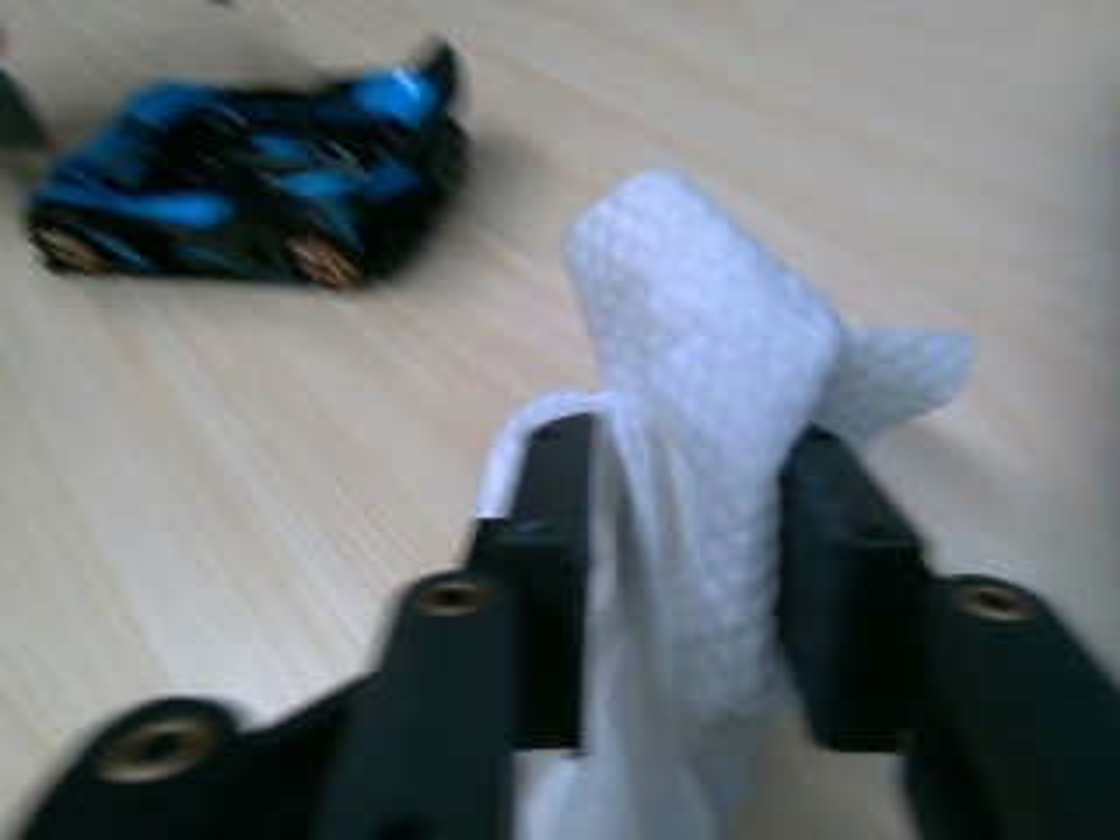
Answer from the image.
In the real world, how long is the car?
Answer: around 13 centimeters
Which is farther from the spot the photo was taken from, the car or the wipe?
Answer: the car
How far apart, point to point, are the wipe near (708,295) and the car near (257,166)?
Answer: around 16 centimeters
